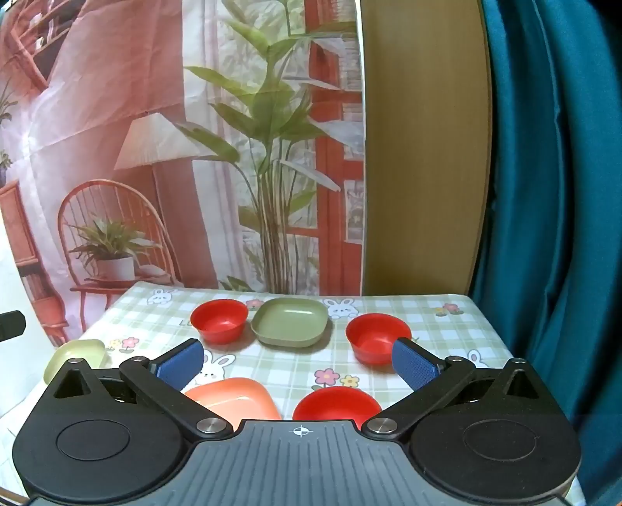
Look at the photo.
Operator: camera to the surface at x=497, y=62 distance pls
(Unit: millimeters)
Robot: 447 millimeters
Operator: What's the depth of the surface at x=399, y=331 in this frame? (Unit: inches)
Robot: 20.2 inches
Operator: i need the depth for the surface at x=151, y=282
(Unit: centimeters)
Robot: 82.1 centimeters
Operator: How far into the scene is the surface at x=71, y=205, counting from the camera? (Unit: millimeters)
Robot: 660 millimeters
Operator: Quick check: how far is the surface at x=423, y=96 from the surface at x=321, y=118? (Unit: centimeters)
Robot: 24.4 centimeters
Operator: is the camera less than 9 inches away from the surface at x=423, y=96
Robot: No
